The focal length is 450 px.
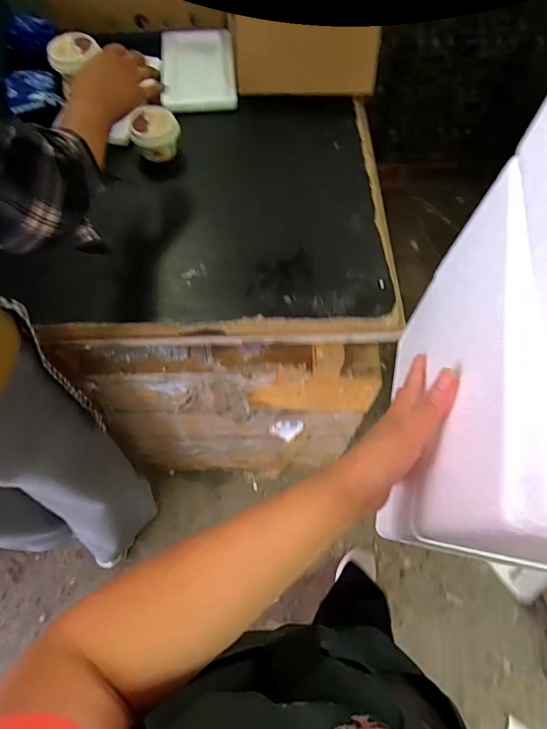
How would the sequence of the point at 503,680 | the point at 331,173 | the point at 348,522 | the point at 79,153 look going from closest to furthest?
the point at 348,522 → the point at 79,153 → the point at 331,173 → the point at 503,680

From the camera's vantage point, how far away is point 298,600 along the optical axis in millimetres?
1250

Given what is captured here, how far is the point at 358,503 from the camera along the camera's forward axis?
1.095 feet

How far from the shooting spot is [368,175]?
0.827 metres

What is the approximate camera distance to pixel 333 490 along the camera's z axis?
1.089ft

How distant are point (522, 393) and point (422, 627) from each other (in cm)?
123.0

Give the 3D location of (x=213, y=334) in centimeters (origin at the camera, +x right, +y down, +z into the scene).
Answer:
(-9.3, -4.6, 69.5)

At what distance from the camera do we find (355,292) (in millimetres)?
710

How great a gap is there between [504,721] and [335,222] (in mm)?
1263

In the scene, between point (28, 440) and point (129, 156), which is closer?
point (28, 440)

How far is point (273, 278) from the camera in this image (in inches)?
28.03

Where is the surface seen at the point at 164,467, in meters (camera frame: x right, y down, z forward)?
(-0.325, 0.308, 1.348)

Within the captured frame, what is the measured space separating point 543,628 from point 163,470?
1.122 m

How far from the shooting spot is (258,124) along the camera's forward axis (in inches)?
35.21

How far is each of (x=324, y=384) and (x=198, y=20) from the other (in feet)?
2.783

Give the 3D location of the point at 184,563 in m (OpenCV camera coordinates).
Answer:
(-0.062, 0.138, 0.313)

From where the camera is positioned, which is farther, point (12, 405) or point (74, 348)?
point (74, 348)

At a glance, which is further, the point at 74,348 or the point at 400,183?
the point at 400,183

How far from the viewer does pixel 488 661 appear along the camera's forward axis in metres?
1.182

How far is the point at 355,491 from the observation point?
33.0 centimetres

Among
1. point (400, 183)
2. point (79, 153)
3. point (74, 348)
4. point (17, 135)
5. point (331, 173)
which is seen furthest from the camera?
point (400, 183)

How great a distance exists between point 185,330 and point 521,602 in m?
1.189

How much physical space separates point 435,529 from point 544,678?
120.4 cm
